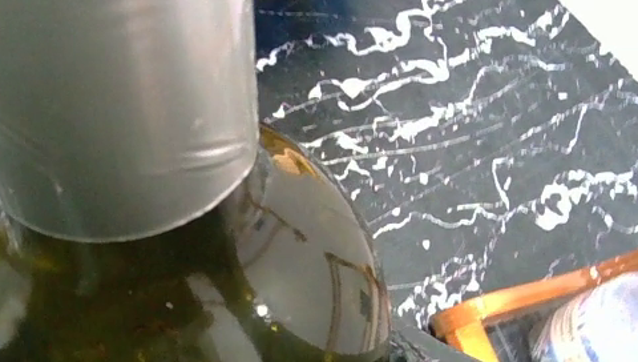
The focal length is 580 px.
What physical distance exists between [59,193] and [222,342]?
0.029m

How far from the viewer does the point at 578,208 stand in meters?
0.431

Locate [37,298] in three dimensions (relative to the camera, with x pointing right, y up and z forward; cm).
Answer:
(-3.7, -1.6, 7.1)

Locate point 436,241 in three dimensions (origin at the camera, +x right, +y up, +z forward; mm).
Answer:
(71, -38, 371)

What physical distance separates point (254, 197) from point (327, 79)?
0.341 m

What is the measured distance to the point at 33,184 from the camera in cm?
6.1

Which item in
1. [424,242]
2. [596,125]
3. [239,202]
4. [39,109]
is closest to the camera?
[39,109]

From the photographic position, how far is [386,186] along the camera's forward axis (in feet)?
1.246

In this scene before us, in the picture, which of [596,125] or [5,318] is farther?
[596,125]

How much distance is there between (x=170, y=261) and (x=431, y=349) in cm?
5.7

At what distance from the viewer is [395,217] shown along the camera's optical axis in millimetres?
369

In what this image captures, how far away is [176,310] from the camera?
0.237ft

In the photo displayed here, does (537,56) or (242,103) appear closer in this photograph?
(242,103)

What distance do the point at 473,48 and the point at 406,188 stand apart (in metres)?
0.158

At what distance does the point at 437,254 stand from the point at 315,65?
0.153m

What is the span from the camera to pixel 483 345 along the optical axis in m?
0.311

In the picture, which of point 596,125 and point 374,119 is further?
point 596,125

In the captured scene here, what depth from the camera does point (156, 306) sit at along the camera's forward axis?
0.071 metres

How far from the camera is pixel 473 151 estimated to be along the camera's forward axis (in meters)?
0.424

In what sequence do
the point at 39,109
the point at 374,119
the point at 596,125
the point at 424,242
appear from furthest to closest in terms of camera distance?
the point at 596,125
the point at 374,119
the point at 424,242
the point at 39,109

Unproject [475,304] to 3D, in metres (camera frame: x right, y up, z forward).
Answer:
(0.079, -0.064, 0.308)

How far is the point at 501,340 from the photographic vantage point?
1.098ft

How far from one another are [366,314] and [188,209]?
0.039m
